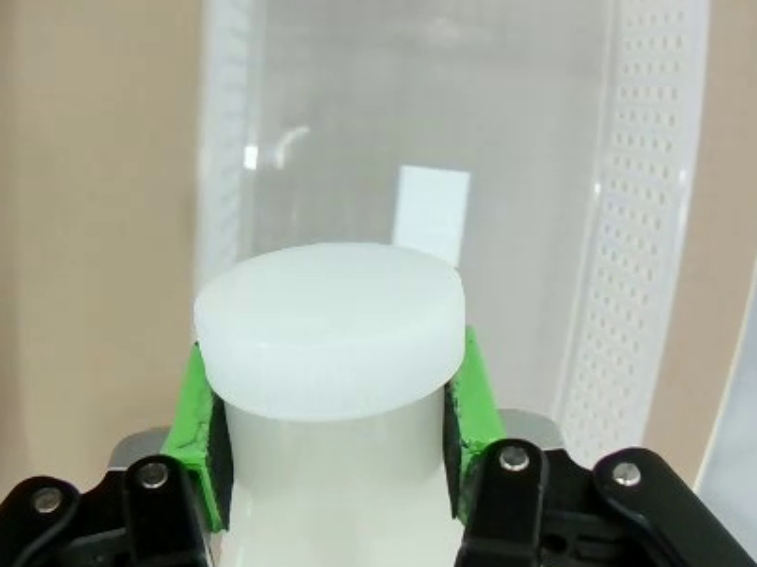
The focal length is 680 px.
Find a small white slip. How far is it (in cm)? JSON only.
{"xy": [434, 213], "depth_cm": 34.5}
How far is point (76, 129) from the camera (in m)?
0.329
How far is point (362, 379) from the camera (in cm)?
11.5
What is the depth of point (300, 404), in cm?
11.6
